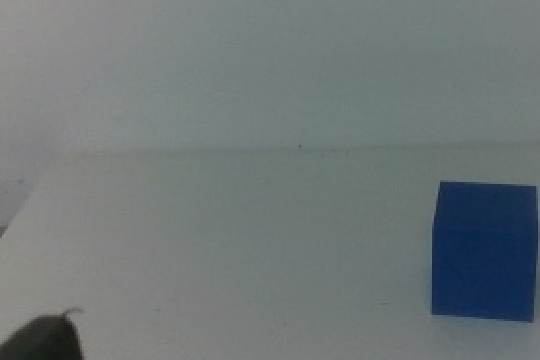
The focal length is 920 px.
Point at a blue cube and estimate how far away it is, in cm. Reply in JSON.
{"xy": [485, 217], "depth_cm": 45.3}
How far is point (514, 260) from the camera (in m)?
0.447
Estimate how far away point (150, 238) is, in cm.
54.7
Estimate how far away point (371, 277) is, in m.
0.498
